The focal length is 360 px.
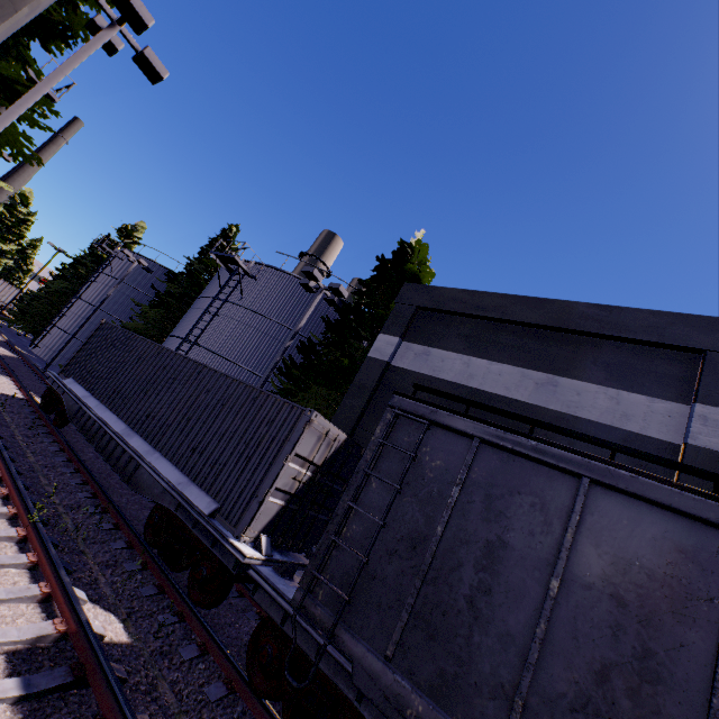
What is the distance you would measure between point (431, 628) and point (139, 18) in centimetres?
1271

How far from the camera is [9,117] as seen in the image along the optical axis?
24.5 feet

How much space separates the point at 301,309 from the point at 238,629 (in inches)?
625

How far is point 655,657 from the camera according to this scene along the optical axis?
132 inches

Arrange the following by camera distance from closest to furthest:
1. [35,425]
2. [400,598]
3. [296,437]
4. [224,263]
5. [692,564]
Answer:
[692,564], [400,598], [296,437], [35,425], [224,263]

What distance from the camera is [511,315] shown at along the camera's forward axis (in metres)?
11.5

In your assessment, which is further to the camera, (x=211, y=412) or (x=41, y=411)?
(x=41, y=411)

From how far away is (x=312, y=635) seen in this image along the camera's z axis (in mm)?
4758

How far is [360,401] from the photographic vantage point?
12398mm

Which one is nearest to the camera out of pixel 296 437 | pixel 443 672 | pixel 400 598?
pixel 443 672

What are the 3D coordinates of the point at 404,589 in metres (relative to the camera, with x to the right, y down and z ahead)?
(0.58, 2.91, 4.55)

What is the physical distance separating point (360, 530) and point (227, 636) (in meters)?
3.56

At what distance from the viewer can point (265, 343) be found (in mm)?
19734

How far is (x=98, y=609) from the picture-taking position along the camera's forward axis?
543 cm

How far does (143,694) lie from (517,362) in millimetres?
10638

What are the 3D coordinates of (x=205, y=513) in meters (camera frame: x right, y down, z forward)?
(-2.93, 2.93, 6.82)

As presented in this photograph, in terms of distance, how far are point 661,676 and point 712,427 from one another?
6.96 metres

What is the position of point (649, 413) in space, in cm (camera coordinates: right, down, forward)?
(704, 132, 872)

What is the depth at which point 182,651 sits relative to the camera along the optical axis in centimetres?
544

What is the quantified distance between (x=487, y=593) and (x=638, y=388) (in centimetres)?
773

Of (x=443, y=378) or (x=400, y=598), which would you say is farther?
(x=443, y=378)

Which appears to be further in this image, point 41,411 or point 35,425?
point 41,411

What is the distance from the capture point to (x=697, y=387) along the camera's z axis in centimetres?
843
